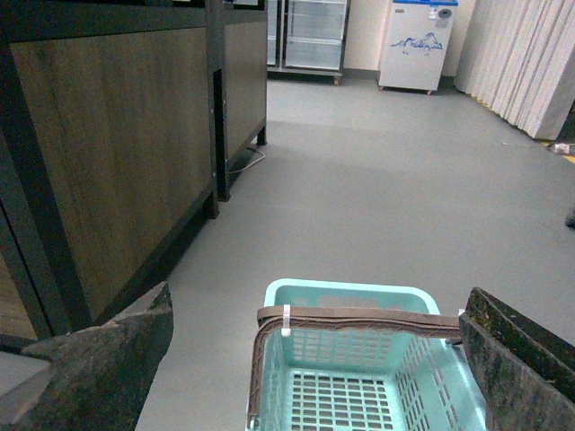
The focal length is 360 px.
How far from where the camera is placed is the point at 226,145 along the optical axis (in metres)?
1.19

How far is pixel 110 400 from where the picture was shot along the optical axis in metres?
0.07

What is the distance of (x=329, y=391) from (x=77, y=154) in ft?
1.91

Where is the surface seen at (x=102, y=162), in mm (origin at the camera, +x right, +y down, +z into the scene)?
(-305, -97, 590)

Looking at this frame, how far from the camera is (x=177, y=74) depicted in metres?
0.82

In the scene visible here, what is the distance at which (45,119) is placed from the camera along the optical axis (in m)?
0.47

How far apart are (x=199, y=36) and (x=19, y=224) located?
2.170ft

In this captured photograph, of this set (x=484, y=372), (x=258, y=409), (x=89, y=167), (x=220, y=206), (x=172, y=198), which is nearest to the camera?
(x=484, y=372)

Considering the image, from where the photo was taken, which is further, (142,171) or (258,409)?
(142,171)

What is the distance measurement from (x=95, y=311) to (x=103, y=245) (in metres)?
0.11

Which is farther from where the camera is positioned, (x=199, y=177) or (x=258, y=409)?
(x=199, y=177)

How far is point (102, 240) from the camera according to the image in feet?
2.00

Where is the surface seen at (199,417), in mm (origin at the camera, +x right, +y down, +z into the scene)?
(-148, 331, 597)

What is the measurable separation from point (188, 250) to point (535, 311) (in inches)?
36.11

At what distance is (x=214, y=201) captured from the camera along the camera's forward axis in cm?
116.1

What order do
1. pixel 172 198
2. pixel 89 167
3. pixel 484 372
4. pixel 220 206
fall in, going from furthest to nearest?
pixel 220 206, pixel 172 198, pixel 89 167, pixel 484 372

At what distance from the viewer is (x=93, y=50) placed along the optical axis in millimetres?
537

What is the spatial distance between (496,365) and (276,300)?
0.53 metres

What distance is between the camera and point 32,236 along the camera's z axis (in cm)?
48.1

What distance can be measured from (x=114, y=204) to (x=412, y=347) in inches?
22.69

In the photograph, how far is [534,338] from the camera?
0.08 meters

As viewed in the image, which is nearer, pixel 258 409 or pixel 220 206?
pixel 258 409

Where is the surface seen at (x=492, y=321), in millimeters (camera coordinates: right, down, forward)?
(50, 24, 86)
